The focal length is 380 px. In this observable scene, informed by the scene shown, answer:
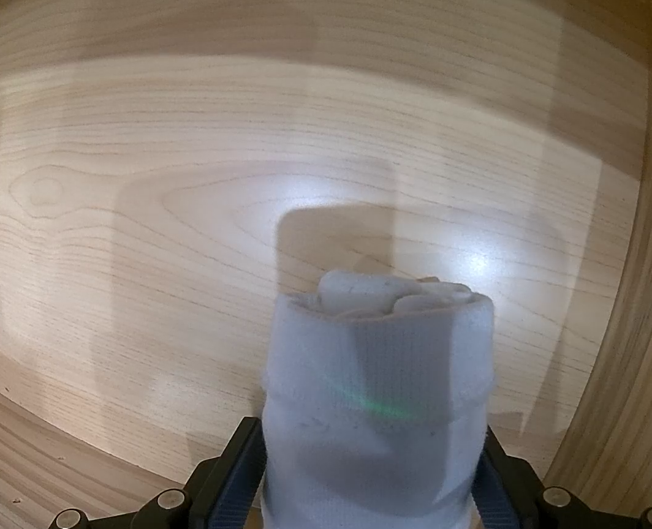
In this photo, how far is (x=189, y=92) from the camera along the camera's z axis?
0.347 feet

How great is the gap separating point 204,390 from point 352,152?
0.084 m

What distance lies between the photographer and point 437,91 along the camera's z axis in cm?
9.8

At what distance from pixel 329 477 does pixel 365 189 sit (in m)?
0.075

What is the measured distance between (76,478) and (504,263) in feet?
0.599

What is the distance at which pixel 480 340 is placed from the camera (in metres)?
0.081

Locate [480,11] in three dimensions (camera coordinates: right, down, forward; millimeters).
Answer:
(45, -84, 94)

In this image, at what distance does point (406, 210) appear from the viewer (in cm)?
10.1

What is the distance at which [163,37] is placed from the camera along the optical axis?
10.5 centimetres

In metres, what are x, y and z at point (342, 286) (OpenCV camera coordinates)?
(0.004, 0.005, 0.091)

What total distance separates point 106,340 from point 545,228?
145 mm

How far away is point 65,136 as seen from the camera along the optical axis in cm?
11.2

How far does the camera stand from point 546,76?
0.094m

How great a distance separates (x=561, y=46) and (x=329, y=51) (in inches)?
2.95

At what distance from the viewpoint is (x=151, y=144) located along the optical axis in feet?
0.354

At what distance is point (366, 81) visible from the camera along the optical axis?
0.328 feet

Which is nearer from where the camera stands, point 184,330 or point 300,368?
point 300,368

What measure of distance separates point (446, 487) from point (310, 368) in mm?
46

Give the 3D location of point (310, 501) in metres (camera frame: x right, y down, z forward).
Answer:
(-0.005, 0.058, 0.081)

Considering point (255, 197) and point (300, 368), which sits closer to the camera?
point (300, 368)
